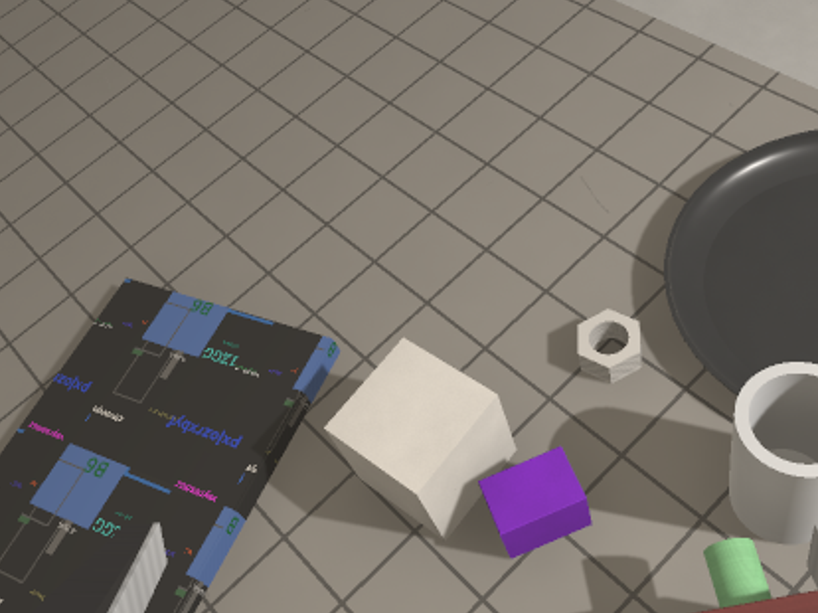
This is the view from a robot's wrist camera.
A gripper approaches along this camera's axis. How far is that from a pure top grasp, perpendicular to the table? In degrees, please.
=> 38
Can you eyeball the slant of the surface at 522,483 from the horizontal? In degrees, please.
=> 0
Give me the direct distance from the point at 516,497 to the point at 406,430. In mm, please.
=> 48
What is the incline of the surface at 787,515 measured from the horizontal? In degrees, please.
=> 89
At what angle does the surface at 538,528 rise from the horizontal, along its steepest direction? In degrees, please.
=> 89
